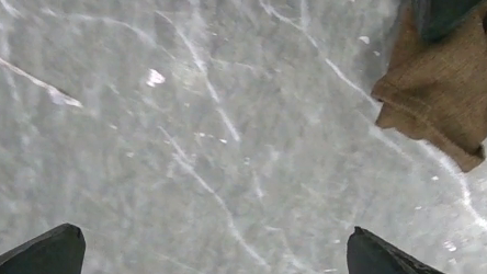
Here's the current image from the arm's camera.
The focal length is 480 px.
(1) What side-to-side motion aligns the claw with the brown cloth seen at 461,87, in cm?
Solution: Looks like 11.8 centimetres right.
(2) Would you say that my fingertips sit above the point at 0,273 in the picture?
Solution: Yes.
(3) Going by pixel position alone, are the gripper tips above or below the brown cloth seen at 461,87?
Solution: In the picture, the gripper tips are below the brown cloth seen at 461,87.
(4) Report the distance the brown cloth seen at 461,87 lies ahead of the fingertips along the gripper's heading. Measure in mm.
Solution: 102 millimetres or so.
